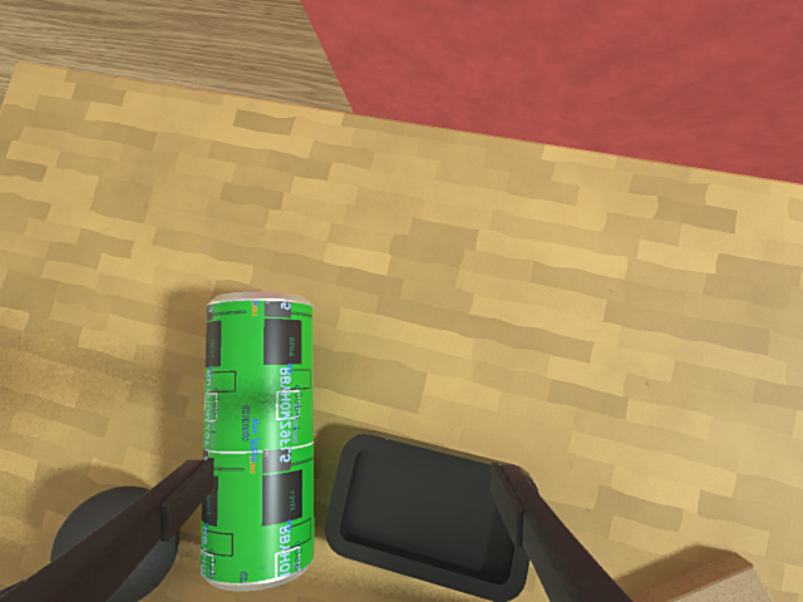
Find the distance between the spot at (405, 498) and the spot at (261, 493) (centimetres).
7.4

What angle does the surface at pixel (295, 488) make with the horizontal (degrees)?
62

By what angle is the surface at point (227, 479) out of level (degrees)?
8

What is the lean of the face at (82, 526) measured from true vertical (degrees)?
54

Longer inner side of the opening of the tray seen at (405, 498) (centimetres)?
8.4

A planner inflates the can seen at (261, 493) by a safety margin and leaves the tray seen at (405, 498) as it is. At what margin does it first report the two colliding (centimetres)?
0.5

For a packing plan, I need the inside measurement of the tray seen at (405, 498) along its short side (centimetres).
4.5

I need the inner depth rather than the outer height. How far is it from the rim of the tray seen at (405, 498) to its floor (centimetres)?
1.1

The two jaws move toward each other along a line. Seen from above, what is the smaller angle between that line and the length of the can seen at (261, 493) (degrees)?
87

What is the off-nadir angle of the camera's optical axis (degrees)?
12

